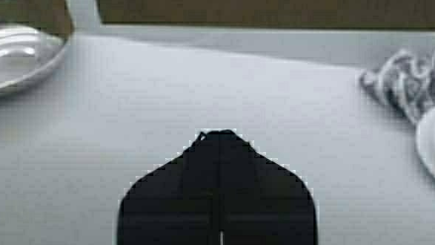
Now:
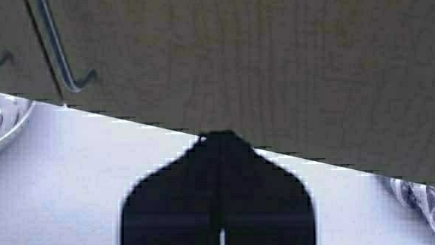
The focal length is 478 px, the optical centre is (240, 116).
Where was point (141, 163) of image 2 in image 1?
[170, 91]
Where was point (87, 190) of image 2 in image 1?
[126, 112]
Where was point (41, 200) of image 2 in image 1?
[87, 121]
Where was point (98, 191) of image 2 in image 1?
[135, 113]
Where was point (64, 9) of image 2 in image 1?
out of view
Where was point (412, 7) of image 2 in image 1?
out of view
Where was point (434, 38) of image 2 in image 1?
out of view
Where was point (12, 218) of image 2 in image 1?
[63, 135]
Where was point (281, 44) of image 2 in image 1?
out of view
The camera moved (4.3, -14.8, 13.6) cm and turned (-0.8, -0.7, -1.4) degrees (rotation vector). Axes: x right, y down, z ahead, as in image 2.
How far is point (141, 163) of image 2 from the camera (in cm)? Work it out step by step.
In image 1: (170, 91)
Lens distortion: small
Corrected for the turn = (170, 91) rotated by (0.8, 0.7, 1.4) degrees = (177, 83)
Disparity in y = 83 - 163 = -80 px
Pixels from centre = 83 - 116 = -33 px
Depth = (focal length · move down - pixels from centre · move ahead) / disparity = (478 · (-14.8) - (-33) · 13.6) / (-80) = (-7074.4 - (-448.8)) / (-80) = -6625.6 / (-80) = 82.8 cm
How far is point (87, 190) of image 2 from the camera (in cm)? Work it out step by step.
In image 1: (126, 112)
Lens distortion: small
Corrected for the turn = (126, 112) rotated by (0.8, 0.7, 1.4) degrees = (132, 103)
Disparity in y = 103 - 190 = -87 px
Pixels from centre = 103 - 116 = -13 px
Depth = (focal length · move down - pixels from centre · move ahead) / disparity = (478 · (-14.8) - (-13) · 13.6) / (-87) = (-7074.4 - (-176.8)) / (-87) = -6897.6 / (-87) = 79.3 cm
